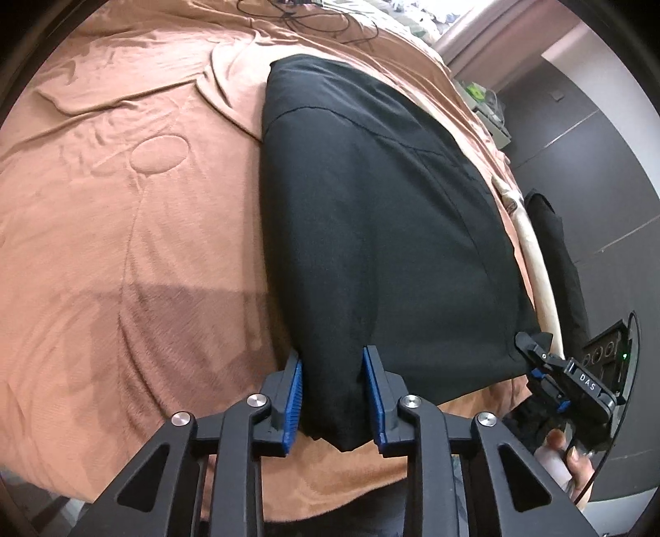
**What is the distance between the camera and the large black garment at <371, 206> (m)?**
0.170m

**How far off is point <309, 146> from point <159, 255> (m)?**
0.125m

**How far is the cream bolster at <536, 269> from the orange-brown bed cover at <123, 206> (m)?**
0.578m

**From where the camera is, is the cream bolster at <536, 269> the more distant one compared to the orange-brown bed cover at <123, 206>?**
yes

